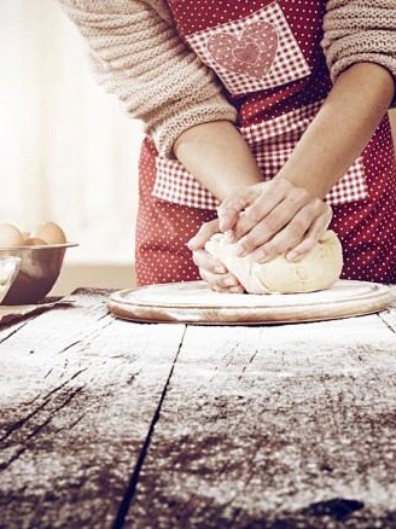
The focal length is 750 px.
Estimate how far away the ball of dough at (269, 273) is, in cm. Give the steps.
Opposite edges: (205, 251), (342, 248)
True size ≈ 21.5 cm
Size in pixels = √((342 - 205)² + (251 - 248)²) = 137 px
Depth = focal length · true size / size in pixels = 750 · 21.5 / 137 = 117.7 cm
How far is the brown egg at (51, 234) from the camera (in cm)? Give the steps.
Opposite edges: (31, 236), (65, 234)
True size ≈ 6.1 cm
Size in pixels = √((65 - 31)² + (236 - 234)²) = 34 px
Depth = focal length · true size / size in pixels = 750 · 6.1 / 34 = 134.6 cm
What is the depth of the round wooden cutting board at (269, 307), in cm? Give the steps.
Opposite edges: (107, 304), (395, 300)
True size ≈ 39.3 cm
Size in pixels = √((395 - 107)² + (304 - 300)²) = 288 px
Depth = focal length · true size / size in pixels = 750 · 39.3 / 288 = 102.3 cm
